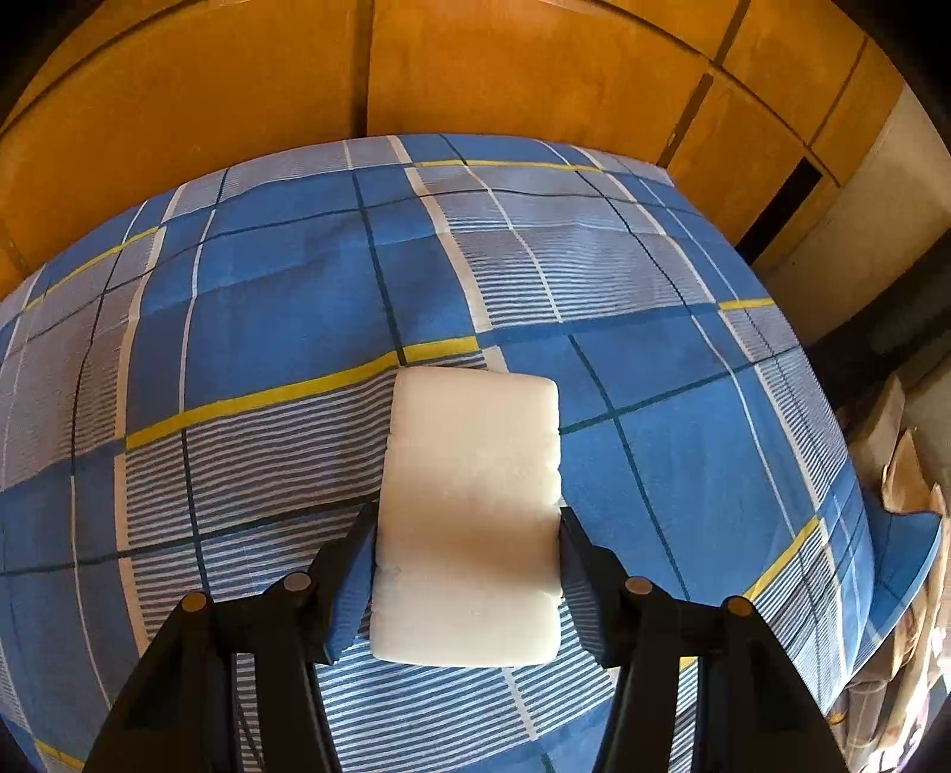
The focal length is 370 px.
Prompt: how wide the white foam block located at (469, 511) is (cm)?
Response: I'd put it at 5.6 centimetres.

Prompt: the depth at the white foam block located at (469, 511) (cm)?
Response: Roughly 10.8 centimetres from the viewpoint.

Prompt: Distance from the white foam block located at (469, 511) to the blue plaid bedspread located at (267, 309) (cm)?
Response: Roughly 13.0 centimetres in a straight line.

